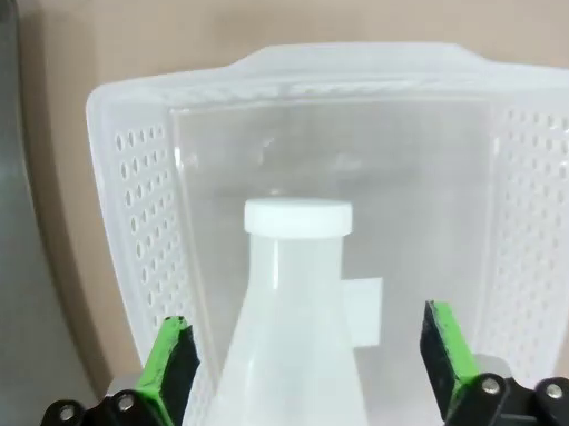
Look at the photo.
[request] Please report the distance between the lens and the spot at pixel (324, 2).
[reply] It's about 0.198 metres away.
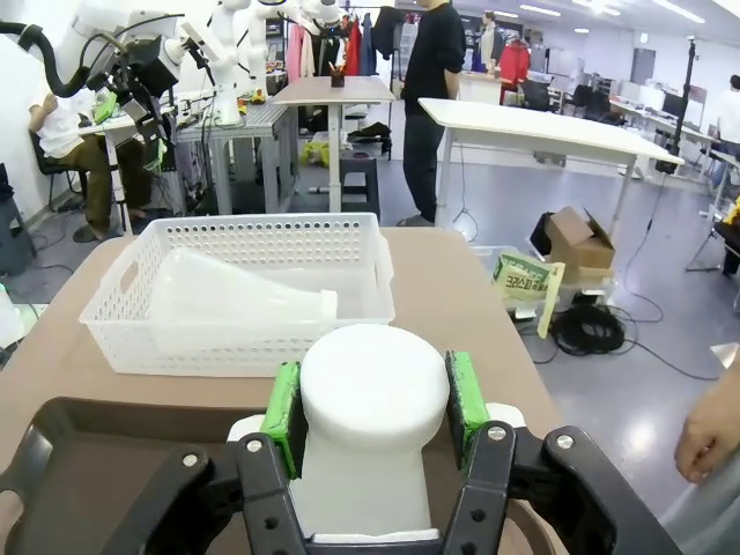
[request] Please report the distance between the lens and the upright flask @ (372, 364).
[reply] It's about 0.141 metres away.
